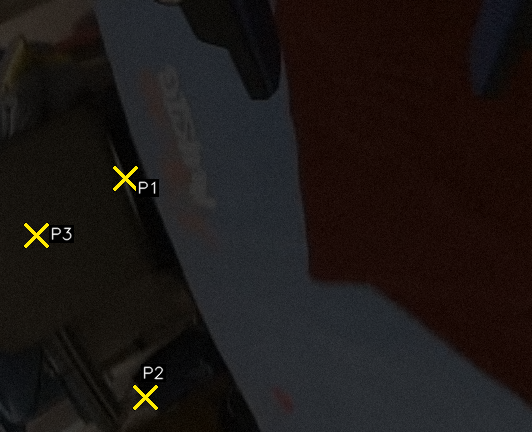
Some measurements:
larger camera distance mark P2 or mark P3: Mark P2.
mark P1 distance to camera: 42.2 in.
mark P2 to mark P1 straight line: 41.2 in.
